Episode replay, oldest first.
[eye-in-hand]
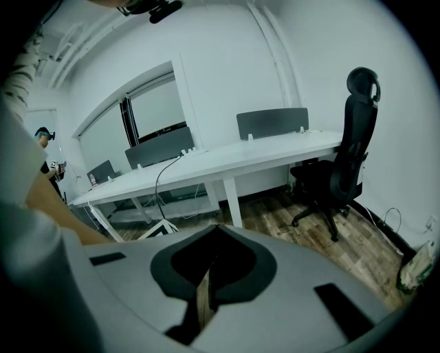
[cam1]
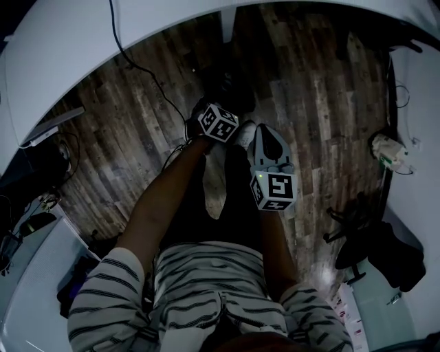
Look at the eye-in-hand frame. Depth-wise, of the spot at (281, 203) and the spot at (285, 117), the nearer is the spot at (285, 117).
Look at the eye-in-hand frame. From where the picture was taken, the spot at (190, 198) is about 1554 mm away.
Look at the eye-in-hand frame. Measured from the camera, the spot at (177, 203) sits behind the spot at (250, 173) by 319 mm.
